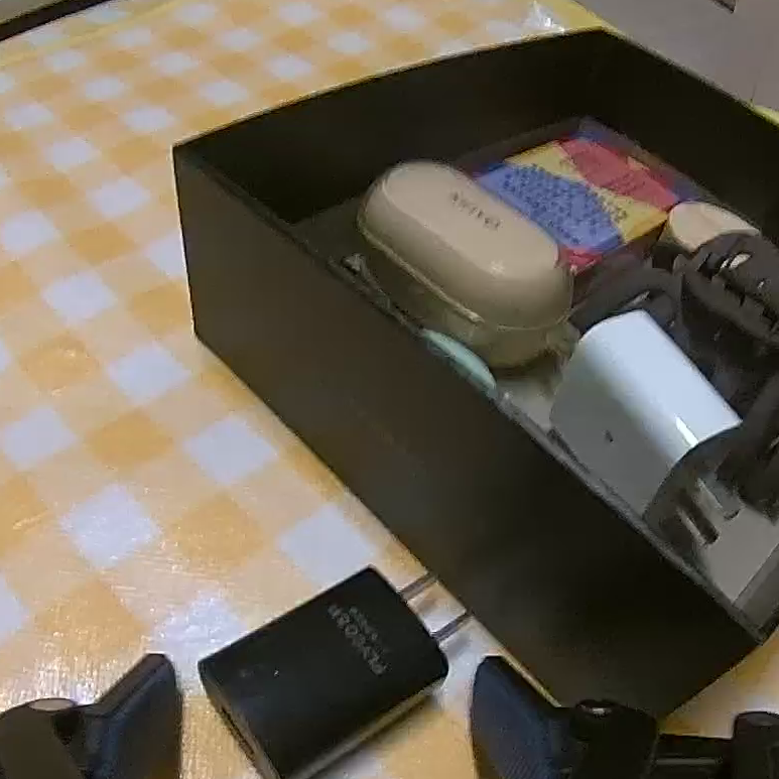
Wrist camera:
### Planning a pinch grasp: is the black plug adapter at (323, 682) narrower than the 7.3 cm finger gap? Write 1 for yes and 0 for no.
1

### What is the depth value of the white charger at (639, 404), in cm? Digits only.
17.2

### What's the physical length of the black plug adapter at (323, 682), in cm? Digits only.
4.5

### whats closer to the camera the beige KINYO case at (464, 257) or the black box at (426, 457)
black box

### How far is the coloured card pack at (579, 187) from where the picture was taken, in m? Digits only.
0.253

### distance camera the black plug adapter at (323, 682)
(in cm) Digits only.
14.9

